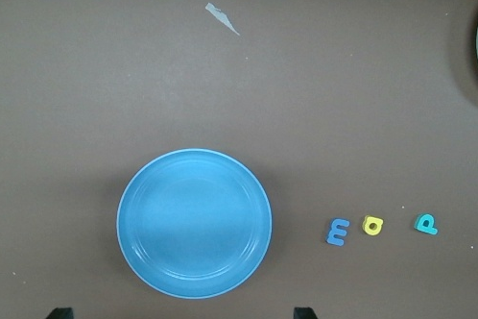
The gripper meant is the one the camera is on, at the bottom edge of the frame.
From where the picture was taken, the blue plate at [193, 226] is about 49 cm away.
